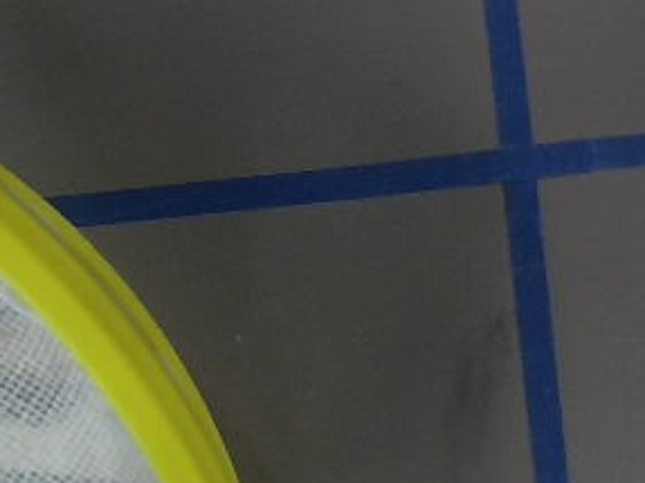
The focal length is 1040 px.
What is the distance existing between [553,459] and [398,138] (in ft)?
0.35

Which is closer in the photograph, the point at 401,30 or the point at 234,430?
the point at 234,430

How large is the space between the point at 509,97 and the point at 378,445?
11.1 cm

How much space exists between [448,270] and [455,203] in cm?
2.0

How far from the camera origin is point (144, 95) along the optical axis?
0.32m

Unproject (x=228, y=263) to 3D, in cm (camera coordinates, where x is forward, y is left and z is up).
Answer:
(31.0, 2.8, -0.7)

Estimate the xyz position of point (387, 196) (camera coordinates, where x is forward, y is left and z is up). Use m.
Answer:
(0.317, -0.019, 0.013)

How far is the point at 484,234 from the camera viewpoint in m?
0.32

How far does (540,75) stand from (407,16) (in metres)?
0.04

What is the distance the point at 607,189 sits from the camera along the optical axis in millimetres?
323

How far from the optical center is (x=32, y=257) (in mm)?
118

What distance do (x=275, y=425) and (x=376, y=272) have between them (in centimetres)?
5.5

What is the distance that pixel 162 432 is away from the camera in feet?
0.39

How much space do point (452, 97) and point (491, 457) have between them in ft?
0.35

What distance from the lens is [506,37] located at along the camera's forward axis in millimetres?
327

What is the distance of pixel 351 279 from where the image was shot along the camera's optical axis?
0.31 metres

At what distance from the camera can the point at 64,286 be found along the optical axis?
0.12m

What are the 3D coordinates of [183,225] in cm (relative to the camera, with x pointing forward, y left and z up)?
(31.1, 4.2, 0.5)

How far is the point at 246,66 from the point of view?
0.32m

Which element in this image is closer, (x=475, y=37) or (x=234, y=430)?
(x=234, y=430)
